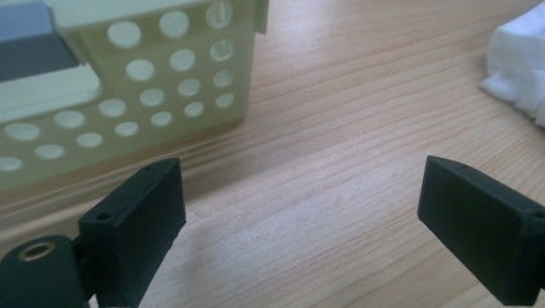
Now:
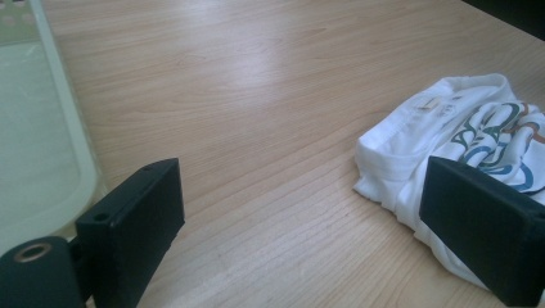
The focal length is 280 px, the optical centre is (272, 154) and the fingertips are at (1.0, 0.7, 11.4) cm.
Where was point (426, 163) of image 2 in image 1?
out of view
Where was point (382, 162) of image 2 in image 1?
[536, 47]
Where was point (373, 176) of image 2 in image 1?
[510, 71]
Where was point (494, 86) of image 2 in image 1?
out of view
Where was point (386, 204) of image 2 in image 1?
[525, 102]
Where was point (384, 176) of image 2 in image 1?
[534, 65]
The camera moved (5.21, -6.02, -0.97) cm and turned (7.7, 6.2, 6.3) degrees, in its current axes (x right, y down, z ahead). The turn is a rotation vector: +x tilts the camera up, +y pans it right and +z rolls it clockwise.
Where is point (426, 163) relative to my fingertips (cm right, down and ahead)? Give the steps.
Match in image 1: out of view, so can't triangulate
Depth by eye ≈ 19.1 cm
Right of the camera = (x - centre x) * depth / focal length = (426 - 272) * 19.1 / 280 = 10.5 cm
Down from the camera = (y - centre y) * depth / focal length = (163 - 154) * 19.1 / 280 = 0.6 cm
From the fingertips = (right, down, depth) - fingertips = (10.5, 0.6, 19.1) - (1.0, 0.7, 11.4) = (9.5, -0.1, 7.7) cm
If I closed now, would that point be between the fingertips? no
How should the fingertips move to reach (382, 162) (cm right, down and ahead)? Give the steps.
Match in image 1: (536, 47)
Lens distortion: small
Corrected for the turn = (536, 47) rotated by (-7.7, -6.2, -6.3) degrees = (465, 72)
Shift in y = 72 - 162 = -90 px
Pixels from centre = 72 - 154 = -82 px
Depth = (focal length * move down - pixels from centre * move ahead) / shift = (280 * (-6.02) - (-82) * (-0.97)) / (-90) = (-1685.6 - 79.54) / (-90) = -1765.14 / (-90) = 19.6 cm
Right of the camera = (x - centre x) * depth / focal length = (382 - 272) * 19.6 / 280 = 7.7 cm
Down from the camera = (y - centre y) * depth / focal length = (162 - 154) * 19.6 / 280 = 0.6 cm
From the fingertips = (right, down, depth) - fingertips = (7.7, 0.6, 19.6) - (1.0, 0.7, 11.4) = (6.7, -0.1, 8.2) cm
If I closed now, would that point be between the fingertips? no
